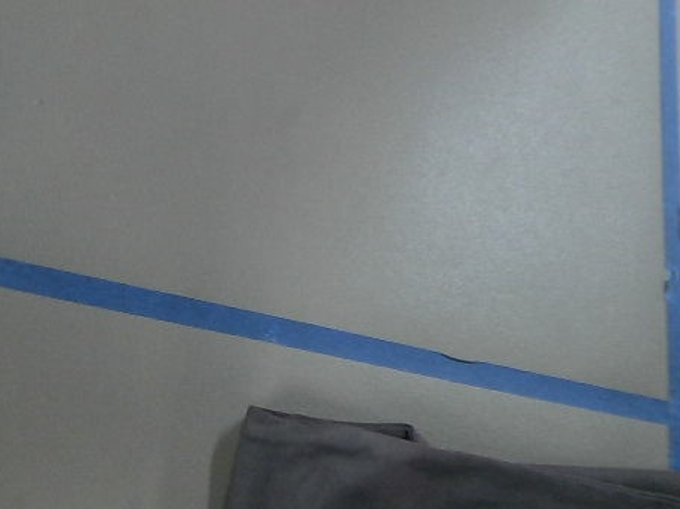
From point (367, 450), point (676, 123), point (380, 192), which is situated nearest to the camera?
point (367, 450)

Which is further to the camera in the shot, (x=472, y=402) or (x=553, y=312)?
(x=553, y=312)

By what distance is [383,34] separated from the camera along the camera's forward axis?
0.305 m

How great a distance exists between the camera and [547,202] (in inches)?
11.58

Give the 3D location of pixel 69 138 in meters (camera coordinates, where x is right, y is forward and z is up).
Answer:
(-0.099, 0.258, 0.042)

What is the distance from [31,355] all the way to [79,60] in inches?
4.52

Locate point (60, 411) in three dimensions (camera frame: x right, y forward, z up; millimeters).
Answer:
(-91, 224, -51)

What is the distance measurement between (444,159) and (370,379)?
99 mm

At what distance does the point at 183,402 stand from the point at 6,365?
0.057 m

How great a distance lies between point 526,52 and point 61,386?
24.2 cm

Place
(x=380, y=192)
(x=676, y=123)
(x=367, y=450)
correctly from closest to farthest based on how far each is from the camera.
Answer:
(x=367, y=450)
(x=380, y=192)
(x=676, y=123)

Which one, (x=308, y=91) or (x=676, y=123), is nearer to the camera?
(x=308, y=91)

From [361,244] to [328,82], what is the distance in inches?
2.85

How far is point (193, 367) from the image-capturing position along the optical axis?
9.37 inches

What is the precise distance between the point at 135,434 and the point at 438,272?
0.414ft

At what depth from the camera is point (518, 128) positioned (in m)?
0.304

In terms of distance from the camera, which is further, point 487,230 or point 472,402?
point 487,230

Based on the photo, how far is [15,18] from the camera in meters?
0.270

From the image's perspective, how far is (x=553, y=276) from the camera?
0.283 meters

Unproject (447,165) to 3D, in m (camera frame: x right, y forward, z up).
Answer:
(0.045, 0.289, 0.037)

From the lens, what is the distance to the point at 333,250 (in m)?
0.263

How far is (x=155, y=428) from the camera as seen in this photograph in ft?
0.749

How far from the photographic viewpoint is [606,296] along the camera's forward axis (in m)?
0.285
